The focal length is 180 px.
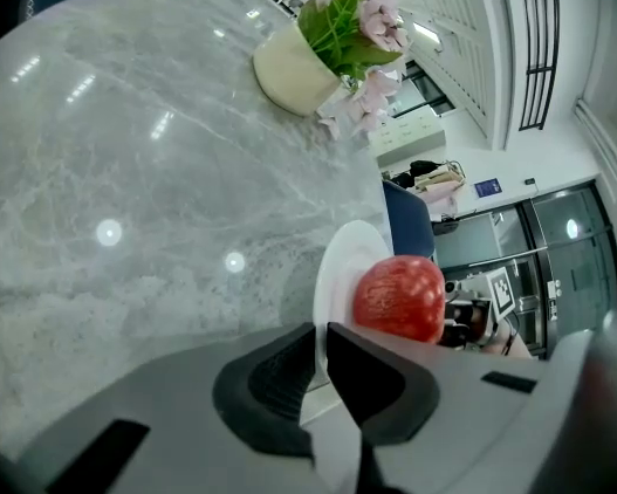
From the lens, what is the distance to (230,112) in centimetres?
14.0

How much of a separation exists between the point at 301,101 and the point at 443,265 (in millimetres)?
3672

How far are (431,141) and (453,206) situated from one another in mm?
1513

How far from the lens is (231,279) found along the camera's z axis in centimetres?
12.0

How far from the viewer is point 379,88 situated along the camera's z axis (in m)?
0.163

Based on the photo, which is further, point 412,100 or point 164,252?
point 412,100

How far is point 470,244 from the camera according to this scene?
2524mm

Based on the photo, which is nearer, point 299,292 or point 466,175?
point 299,292

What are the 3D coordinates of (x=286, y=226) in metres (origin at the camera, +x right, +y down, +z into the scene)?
(-0.022, -0.020, 0.170)

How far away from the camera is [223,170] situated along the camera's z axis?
0.423ft

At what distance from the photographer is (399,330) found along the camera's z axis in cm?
11.8

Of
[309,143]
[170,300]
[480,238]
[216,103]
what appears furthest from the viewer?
[480,238]

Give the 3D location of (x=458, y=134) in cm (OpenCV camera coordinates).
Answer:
(313.4, -237.5, 259.7)

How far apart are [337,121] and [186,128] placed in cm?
33.1

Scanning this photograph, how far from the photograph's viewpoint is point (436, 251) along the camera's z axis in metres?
2.940

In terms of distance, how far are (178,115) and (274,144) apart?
101 mm

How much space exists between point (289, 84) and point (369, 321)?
0.871ft

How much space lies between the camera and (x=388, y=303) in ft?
0.414

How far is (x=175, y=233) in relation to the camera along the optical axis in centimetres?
9.7

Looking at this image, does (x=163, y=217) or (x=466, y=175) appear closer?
(x=163, y=217)

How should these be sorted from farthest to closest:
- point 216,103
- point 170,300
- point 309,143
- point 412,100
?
1. point 412,100
2. point 309,143
3. point 216,103
4. point 170,300

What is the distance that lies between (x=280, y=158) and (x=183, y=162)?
10.3cm

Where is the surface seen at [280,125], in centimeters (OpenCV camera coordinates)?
(-3.6, -14.8, 19.1)
